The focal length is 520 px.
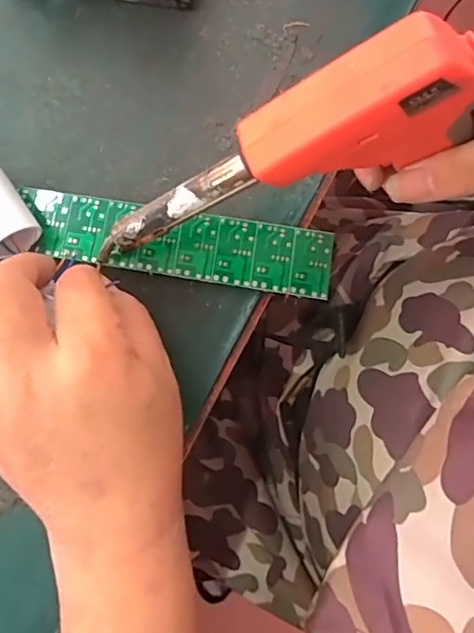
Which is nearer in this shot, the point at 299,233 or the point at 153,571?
the point at 153,571

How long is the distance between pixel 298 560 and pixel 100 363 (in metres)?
0.277

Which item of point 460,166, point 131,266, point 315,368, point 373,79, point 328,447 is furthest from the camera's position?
point 315,368

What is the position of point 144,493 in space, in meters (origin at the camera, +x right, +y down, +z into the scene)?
(-0.038, 0.067, 0.227)

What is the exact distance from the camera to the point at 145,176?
0.951 feet

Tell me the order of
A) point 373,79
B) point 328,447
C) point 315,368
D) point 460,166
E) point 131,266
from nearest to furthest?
point 373,79 < point 460,166 < point 131,266 < point 328,447 < point 315,368

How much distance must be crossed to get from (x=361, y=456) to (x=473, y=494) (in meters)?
0.108

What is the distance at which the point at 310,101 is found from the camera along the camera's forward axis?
18.0cm

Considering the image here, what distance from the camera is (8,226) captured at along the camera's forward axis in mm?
247

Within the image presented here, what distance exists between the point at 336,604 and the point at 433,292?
0.164m

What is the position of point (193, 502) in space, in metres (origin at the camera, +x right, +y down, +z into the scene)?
(-0.036, 0.137, 0.445)

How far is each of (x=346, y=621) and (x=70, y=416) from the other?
13.5cm

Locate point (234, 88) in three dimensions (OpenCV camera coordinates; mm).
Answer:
(-2, -138, 290)

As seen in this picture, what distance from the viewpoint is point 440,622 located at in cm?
20.6

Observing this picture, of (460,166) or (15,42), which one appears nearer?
(460,166)

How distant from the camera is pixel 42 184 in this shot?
286 mm

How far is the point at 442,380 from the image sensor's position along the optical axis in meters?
0.281

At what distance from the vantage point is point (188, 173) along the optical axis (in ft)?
0.957

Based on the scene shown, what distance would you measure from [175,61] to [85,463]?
22.4 cm

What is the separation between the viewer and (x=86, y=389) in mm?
205

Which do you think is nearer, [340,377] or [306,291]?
[306,291]

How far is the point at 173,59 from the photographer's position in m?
0.289

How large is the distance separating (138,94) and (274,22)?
9.5 cm
